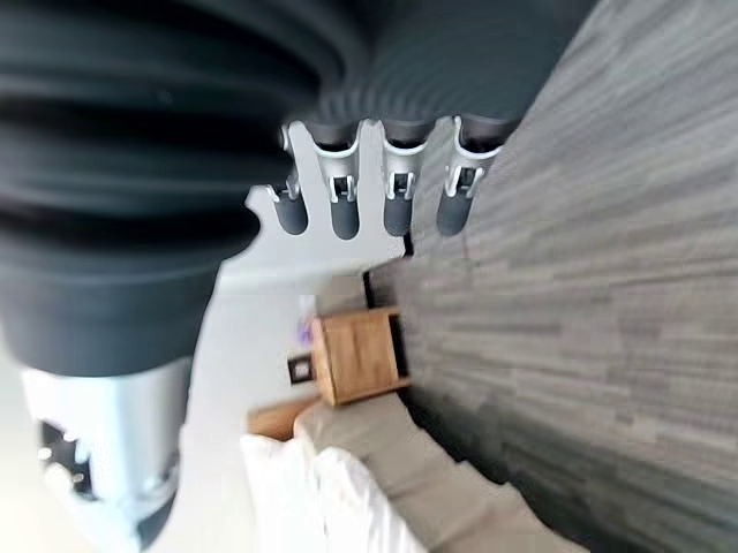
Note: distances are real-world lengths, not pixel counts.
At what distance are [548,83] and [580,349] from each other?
1.899ft

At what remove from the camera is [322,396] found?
63.50 inches

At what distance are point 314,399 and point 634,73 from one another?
147.6 cm

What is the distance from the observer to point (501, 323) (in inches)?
39.94

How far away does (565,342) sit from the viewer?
33.69 inches

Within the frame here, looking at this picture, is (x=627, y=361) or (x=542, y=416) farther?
(x=542, y=416)

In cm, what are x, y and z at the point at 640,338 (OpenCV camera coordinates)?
(55.7, 8.5, 70.4)

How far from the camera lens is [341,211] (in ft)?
0.58

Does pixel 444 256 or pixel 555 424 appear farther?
pixel 444 256

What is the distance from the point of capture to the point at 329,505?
1012mm

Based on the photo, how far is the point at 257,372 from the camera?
1.61 metres

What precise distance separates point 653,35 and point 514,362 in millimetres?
740

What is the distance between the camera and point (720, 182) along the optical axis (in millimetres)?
545

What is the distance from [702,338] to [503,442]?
625 mm

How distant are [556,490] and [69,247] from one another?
46.65 inches

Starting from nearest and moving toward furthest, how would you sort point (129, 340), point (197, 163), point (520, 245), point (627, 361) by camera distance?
point (197, 163), point (129, 340), point (627, 361), point (520, 245)

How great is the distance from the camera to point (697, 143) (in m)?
0.56

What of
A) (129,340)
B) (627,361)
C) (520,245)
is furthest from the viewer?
(520,245)

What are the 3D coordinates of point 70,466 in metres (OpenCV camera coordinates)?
(-0.173, 0.106, 0.225)

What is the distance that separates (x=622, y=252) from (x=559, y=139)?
0.872ft

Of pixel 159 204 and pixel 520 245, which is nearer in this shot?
pixel 159 204

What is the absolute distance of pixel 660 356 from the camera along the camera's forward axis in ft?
2.22

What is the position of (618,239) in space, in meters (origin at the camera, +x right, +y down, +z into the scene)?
(0.513, -0.106, 0.701)
